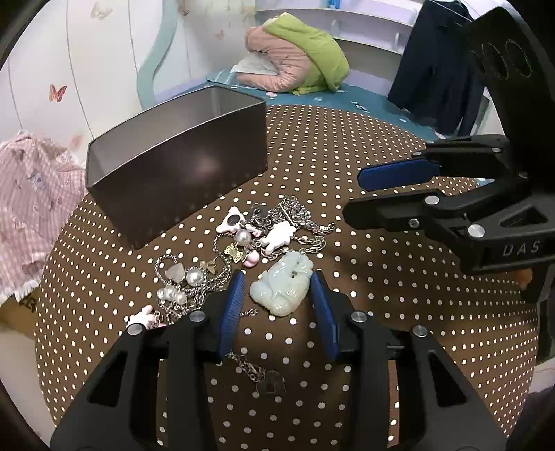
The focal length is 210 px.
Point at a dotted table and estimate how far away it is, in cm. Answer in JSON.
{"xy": [399, 294], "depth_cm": 12.0}
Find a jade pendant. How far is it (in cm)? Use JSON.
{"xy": [282, 287], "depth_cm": 11.6}
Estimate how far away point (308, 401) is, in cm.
8.3
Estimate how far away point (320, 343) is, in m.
0.104
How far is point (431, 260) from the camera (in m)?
0.134
